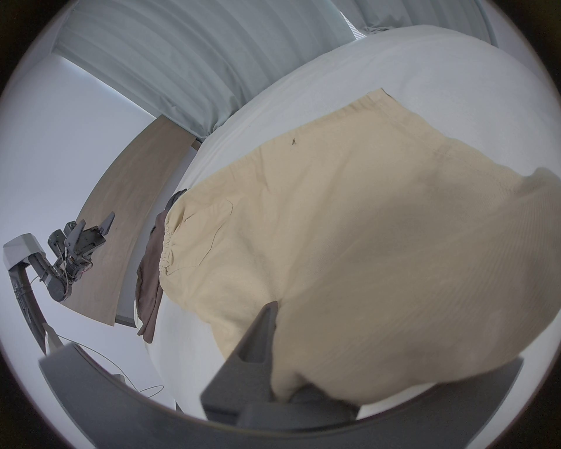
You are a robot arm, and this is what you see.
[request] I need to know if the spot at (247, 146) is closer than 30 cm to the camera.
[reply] no
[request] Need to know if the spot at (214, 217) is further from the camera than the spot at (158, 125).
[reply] no
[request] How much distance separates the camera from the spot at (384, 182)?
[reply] 11.2 cm
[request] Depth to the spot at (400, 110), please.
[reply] 11.3 cm
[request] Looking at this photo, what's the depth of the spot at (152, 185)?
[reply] 80.4 cm
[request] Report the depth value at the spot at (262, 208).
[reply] 19.8 cm
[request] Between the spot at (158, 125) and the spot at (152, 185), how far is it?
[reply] 55.2 cm
